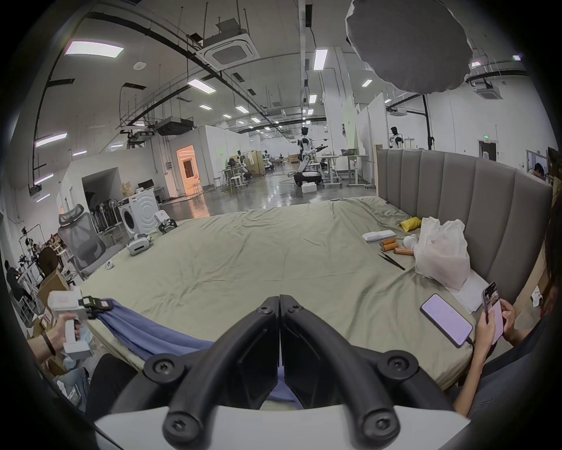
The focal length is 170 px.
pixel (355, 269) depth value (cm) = 48
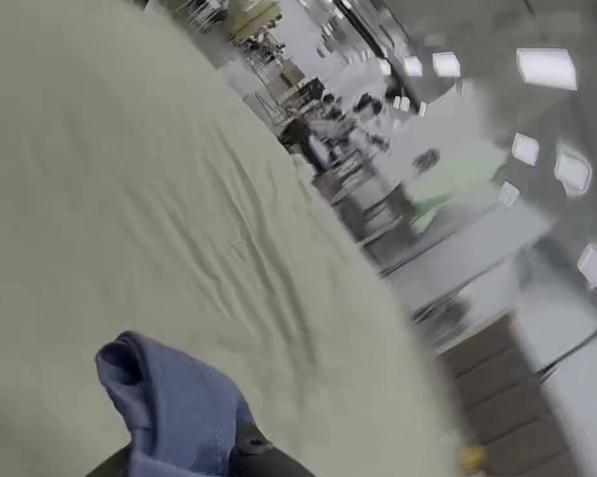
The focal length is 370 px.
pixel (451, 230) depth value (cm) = 381
